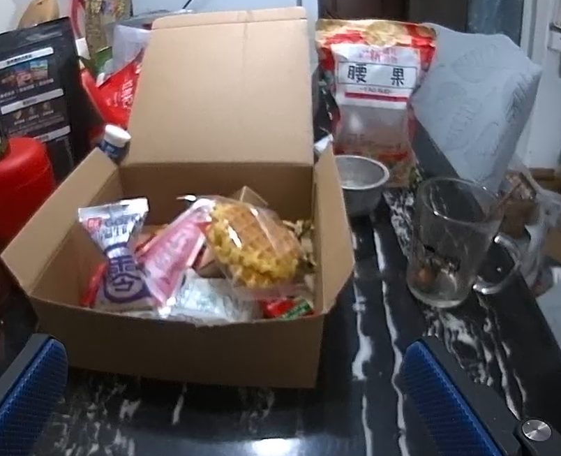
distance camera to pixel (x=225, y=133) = 50 centimetres
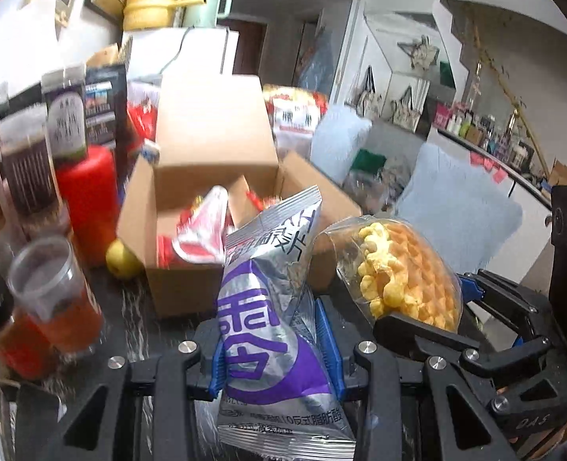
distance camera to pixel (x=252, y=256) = 9 centimetres
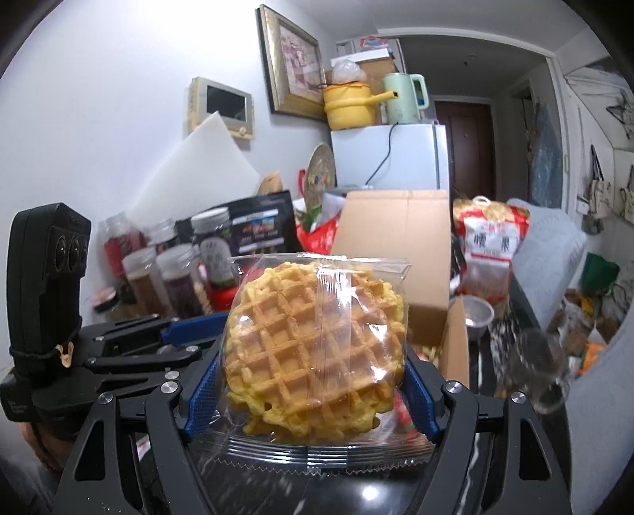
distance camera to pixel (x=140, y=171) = 37 centimetres
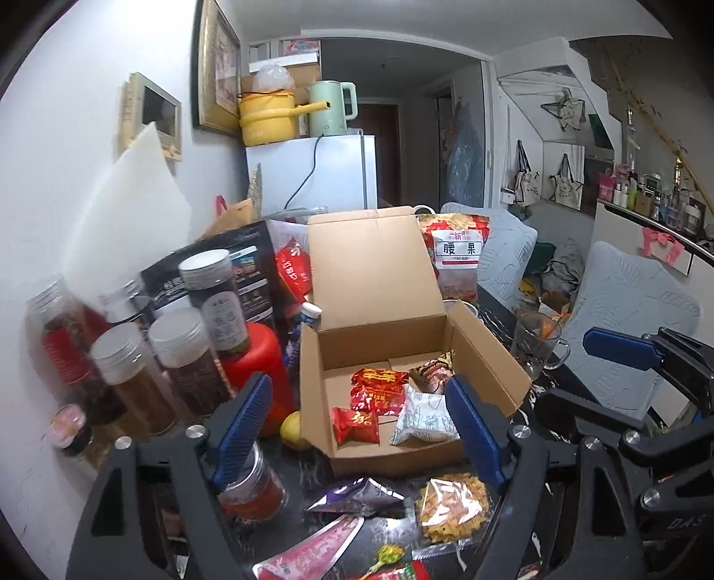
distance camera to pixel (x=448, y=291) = 59 centimetres
